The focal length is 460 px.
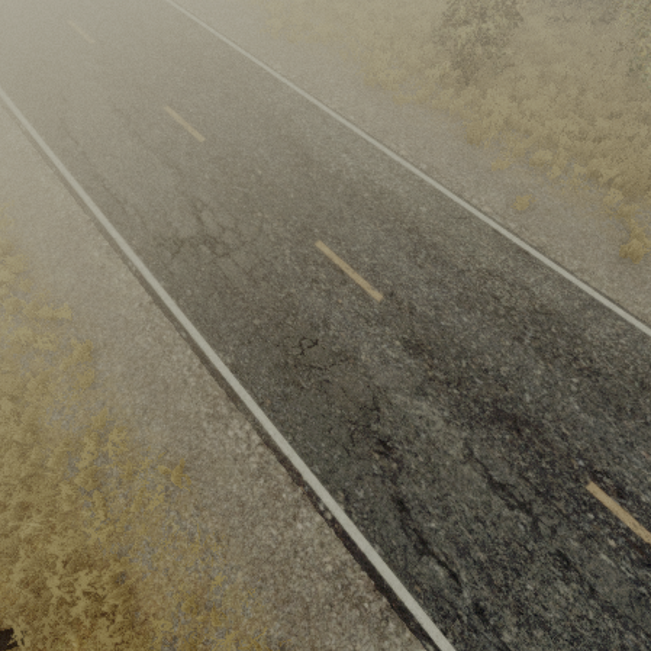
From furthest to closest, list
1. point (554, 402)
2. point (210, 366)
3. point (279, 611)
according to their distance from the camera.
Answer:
point (210, 366) > point (554, 402) > point (279, 611)

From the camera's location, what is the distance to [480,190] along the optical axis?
12257mm

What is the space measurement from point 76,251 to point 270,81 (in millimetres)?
8143

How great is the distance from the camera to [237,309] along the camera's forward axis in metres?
10.5

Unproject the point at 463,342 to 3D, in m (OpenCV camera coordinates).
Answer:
(2.87, 0.34, 9.84)

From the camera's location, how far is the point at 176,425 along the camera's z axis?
31.3 ft

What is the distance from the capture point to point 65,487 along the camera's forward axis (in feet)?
28.9

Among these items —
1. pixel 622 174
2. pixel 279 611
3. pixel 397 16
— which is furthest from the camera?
pixel 397 16

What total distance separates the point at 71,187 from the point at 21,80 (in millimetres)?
6173

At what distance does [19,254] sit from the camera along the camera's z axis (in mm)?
11881

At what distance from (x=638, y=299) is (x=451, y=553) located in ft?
22.9

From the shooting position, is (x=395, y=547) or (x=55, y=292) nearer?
(x=395, y=547)

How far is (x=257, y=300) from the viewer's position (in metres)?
10.6

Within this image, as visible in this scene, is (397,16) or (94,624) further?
(397,16)

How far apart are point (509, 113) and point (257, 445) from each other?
11.7 metres

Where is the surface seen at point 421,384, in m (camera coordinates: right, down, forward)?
(1.91, 1.17, 9.44)

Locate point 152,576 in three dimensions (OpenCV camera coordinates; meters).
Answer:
(-3.03, 4.37, 8.27)

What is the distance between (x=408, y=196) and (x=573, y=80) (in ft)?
22.0

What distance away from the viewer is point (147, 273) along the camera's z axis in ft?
36.8

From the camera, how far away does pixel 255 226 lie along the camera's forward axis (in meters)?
11.6

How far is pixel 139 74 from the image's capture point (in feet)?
49.3

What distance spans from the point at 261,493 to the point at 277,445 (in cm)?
90

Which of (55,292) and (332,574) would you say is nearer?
(332,574)
